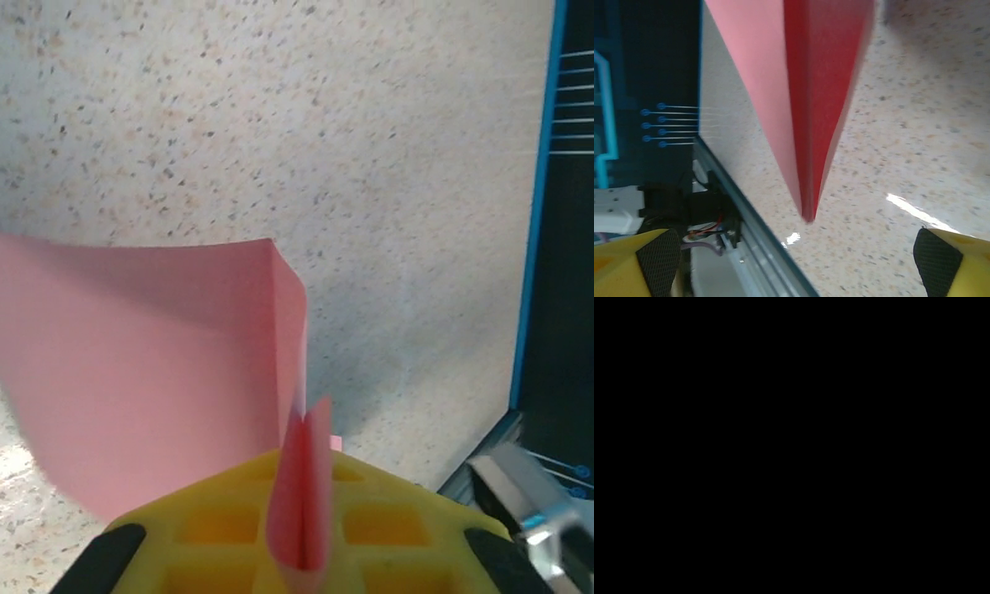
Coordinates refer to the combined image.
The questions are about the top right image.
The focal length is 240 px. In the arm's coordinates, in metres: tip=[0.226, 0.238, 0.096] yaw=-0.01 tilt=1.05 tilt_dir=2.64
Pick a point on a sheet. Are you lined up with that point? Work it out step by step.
Sheet: at (779, 80)
Where the gripper would land if lowered straight down: (924, 205)
Offset right in the picture: about 0.010 m, ignoring height (the point only appears left of the landing spot because of the viewpoint)
Offset up in the picture: about 0.057 m
Picture right, in the arm's axes = (cos(yaw), sin(yaw)) = (cos(-0.01), sin(-0.01)) = (1.000, -0.010)
Picture up, in the arm's axes = (-sin(yaw), cos(yaw)) = (0.010, 1.000)
Move = offset right * picture right + offset up * picture up = 0.010 * (1.000, -0.010) + 0.057 * (0.010, 1.000) = (0.011, 0.057) m
Goal = tip + move = (0.226, 0.238) + (0.011, 0.057) = (0.237, 0.295) m
Length of the move = sqrt(0.011^2 + 0.057^2) = 0.058 m
Lined up (within 0.02 m)? 0.058 >= 0.02, so no
